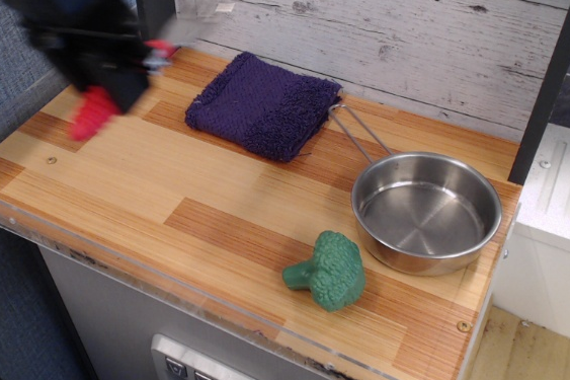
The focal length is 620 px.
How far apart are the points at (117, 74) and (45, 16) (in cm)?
4.5
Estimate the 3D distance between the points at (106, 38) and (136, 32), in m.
0.027
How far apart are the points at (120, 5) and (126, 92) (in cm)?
4.9
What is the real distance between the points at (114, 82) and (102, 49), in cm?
2.0
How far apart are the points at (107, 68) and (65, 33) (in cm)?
4.0
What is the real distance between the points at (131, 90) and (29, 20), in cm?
7.1
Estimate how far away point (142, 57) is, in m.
0.307
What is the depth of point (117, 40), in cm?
31.5
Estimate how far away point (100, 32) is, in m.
0.299
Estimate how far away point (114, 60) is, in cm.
31.7
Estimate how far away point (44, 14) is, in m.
0.309
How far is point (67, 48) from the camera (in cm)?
34.2
